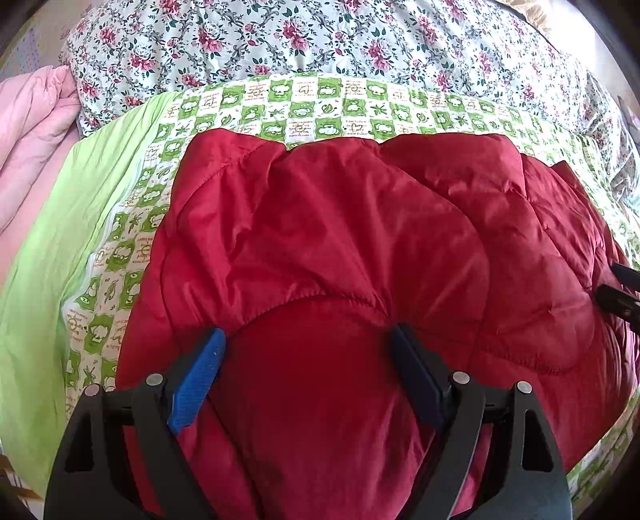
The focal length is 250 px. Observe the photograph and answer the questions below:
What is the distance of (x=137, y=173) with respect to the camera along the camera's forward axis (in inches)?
11.73

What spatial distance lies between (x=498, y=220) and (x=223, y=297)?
0.504 ft

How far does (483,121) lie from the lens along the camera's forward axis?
311 millimetres

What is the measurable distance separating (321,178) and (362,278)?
0.063 meters

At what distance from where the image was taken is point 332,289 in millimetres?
104

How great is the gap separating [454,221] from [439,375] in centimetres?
8.7

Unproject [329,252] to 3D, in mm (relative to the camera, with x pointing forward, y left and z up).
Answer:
(108, -9, 4)

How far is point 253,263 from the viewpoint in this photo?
0.359 feet

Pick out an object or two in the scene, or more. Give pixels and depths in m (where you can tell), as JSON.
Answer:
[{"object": "floral duvet", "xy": [320, 40]}, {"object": "pink quilt", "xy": [36, 132]}, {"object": "dark red quilted padded jacket", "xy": [340, 248], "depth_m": 0.110}, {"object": "green-and-white patterned sheet", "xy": [320, 108], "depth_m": 0.325}, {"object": "plain light-green sheet", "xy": [52, 248]}]

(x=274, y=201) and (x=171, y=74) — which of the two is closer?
(x=274, y=201)

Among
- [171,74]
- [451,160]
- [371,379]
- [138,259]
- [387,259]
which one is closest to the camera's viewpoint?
[371,379]

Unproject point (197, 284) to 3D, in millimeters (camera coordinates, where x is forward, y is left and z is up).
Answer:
(103, 50, -10)

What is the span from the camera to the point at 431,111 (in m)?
0.330

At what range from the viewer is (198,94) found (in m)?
0.324

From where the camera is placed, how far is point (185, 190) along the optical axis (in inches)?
5.10

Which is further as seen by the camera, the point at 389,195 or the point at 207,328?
the point at 389,195

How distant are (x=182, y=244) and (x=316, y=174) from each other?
83mm

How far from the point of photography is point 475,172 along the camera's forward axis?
0.438 feet
